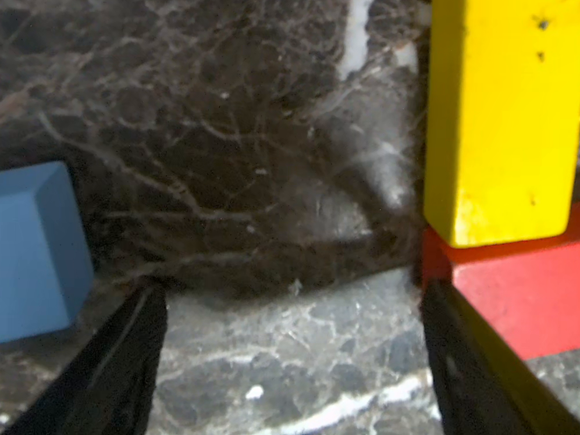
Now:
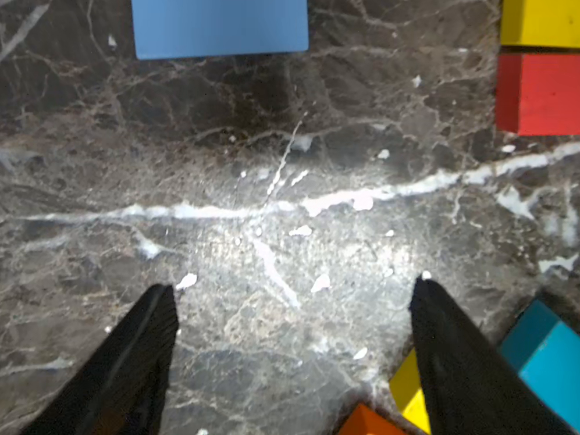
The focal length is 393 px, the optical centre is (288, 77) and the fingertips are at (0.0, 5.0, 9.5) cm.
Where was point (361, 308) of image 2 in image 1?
out of view
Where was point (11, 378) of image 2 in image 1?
out of view
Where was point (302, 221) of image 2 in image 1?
out of view
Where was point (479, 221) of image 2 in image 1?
out of view
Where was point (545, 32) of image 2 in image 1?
[492, 224]
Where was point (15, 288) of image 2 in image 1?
out of view
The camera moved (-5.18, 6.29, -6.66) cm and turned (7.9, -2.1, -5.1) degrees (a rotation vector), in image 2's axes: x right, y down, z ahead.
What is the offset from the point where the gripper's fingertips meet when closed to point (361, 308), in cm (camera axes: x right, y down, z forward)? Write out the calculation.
Match in image 1: out of view, so can't triangulate
Depth by eye ≈ 16.5 cm
Right of the camera ≈ 3.1 cm
Down from the camera ≈ 9.1 cm
Offset = (right, down, depth) - fingertips = (3.1, 9.1, 16.5) - (0.0, 5.0, 9.5) = (3.1, 4.1, 7.0) cm
Between the fingers? no
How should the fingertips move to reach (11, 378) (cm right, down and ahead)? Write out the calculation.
Match in image 1: out of view, so can't triangulate
Depth by eye ≈ 15.3 cm
Right of the camera ≈ -10.8 cm
Down from the camera ≈ 11.1 cm
Offset = (right, down, depth) - fingertips = (-10.8, 11.1, 15.3) - (0.0, 5.0, 9.5) = (-10.8, 6.1, 5.8) cm
Between the fingers? no
